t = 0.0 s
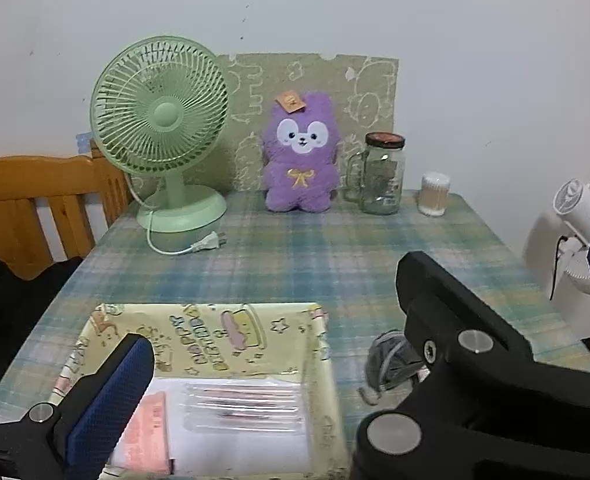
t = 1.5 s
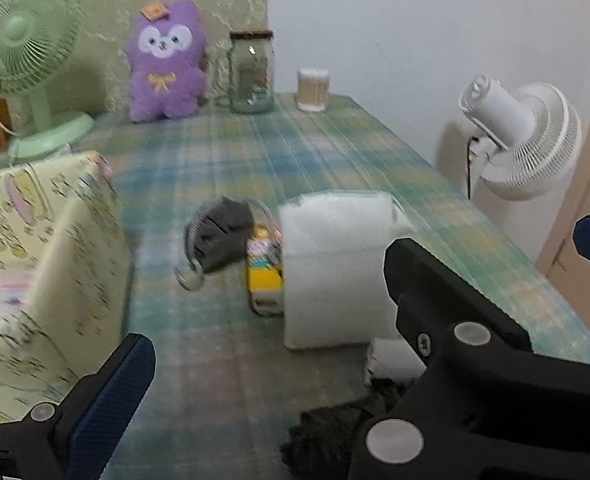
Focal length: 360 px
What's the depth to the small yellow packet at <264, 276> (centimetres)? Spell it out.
Twenty-three centimetres.
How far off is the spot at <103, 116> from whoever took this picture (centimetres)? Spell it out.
Fifty-nine centimetres.
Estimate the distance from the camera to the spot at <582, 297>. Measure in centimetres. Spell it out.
Ninety-seven centimetres.
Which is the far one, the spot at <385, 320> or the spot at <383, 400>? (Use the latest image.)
The spot at <385, 320>.
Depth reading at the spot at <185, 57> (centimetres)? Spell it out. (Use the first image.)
Forty-five centimetres.
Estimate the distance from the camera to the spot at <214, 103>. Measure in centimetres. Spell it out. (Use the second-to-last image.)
Fifty centimetres.
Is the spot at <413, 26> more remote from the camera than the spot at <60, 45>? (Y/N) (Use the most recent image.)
Y.
